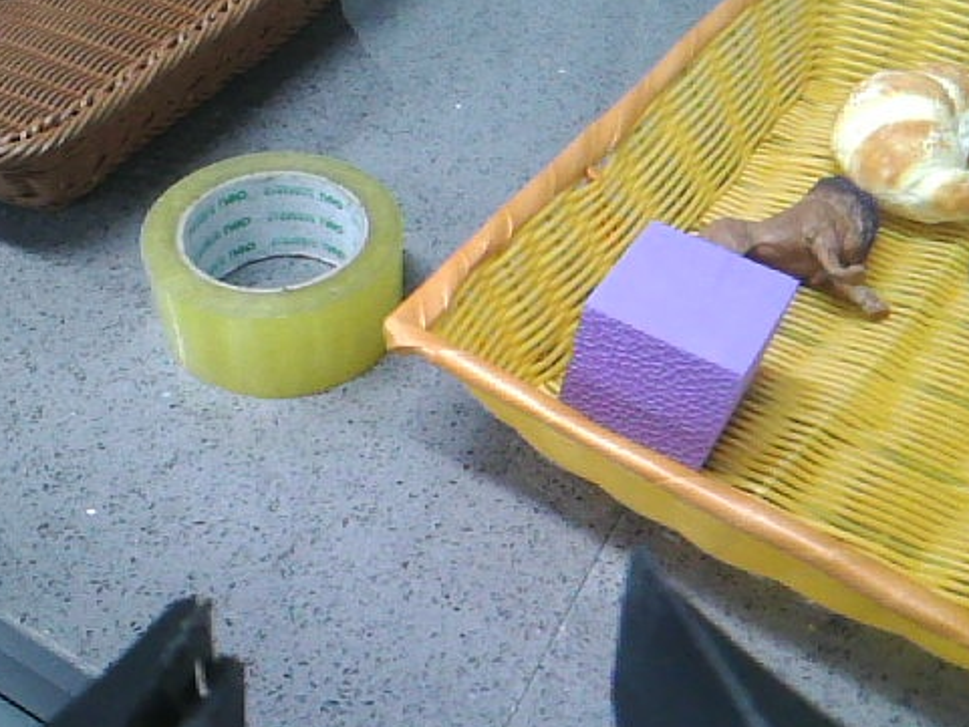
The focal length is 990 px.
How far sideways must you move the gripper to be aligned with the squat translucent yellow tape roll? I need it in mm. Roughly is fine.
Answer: Measured sideways from the fingers, the position of the squat translucent yellow tape roll is 69 millimeters left.
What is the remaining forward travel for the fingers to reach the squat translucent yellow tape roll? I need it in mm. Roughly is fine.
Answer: Measured along the approach axis, the fingertips are short of the squat translucent yellow tape roll by 377 millimeters.
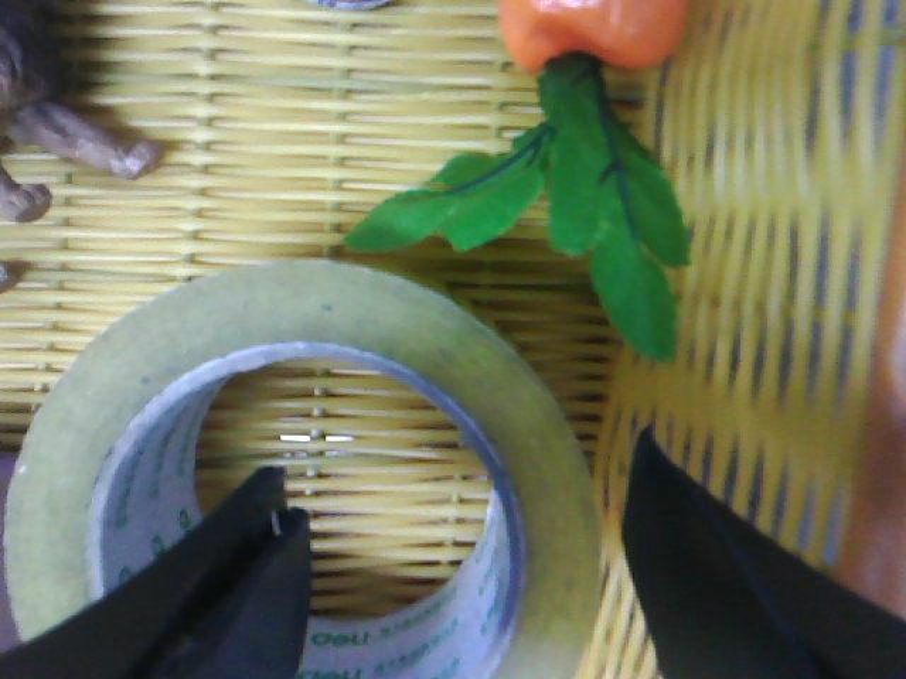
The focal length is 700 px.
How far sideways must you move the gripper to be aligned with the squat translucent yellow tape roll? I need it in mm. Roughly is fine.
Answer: Measured sideways from the fingers, the position of the squat translucent yellow tape roll is 67 millimeters left.
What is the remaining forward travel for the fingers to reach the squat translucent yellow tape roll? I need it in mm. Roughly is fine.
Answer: Measured along the approach axis, the fingertips are short of the squat translucent yellow tape roll by 13 millimeters.
